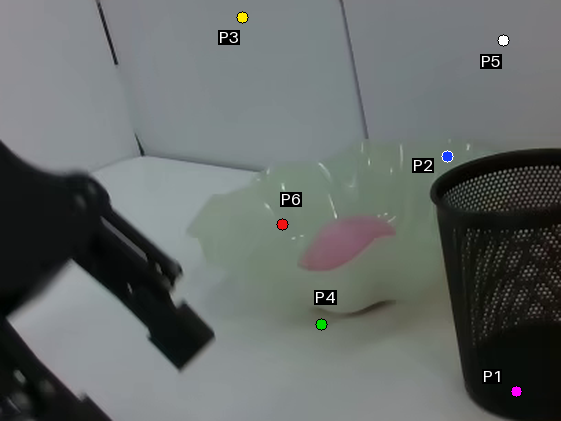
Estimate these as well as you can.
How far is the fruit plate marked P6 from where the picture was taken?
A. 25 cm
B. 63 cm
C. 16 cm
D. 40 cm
B
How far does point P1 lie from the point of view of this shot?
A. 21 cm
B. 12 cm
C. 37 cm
C
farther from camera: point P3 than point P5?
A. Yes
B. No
A
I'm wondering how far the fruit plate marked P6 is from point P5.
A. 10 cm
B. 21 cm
B
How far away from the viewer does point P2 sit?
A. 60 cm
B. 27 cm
A
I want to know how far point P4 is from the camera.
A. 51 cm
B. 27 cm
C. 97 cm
A
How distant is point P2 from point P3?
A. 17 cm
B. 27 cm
B
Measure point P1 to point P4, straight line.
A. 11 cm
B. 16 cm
B
